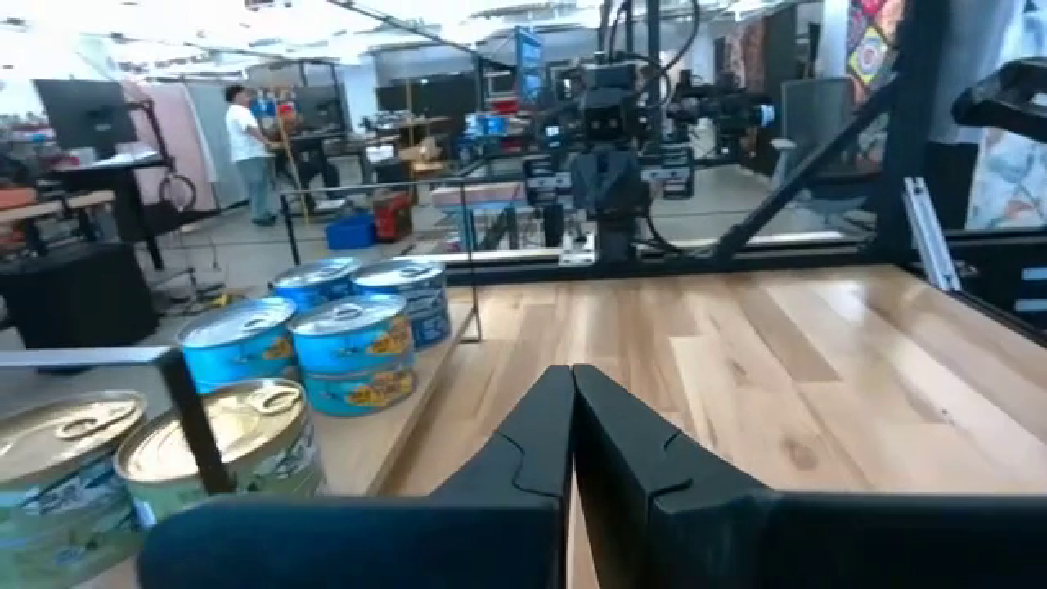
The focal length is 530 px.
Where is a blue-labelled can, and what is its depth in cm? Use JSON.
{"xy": [401, 277], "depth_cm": 47.2}
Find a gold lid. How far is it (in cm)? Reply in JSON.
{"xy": [252, 408], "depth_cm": 27.7}
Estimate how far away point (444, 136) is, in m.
3.708
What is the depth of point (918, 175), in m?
0.662
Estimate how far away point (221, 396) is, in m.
0.293
